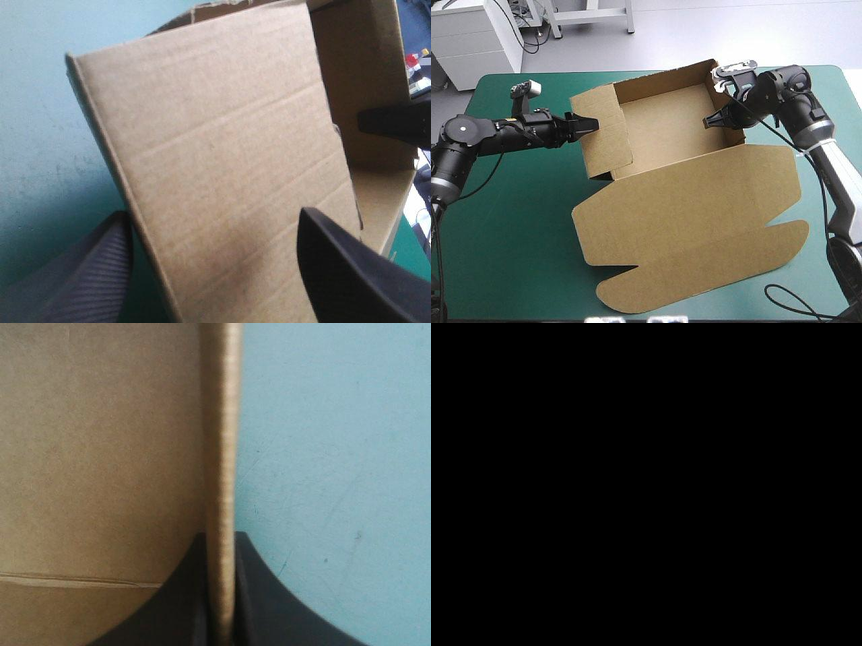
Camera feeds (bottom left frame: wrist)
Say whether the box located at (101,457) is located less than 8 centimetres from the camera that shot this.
no

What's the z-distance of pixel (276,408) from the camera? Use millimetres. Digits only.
319

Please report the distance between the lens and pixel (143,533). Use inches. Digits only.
6.6

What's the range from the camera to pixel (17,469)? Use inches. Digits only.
6.5

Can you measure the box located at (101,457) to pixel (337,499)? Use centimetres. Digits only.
22.7

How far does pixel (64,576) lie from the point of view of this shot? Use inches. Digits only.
6.8

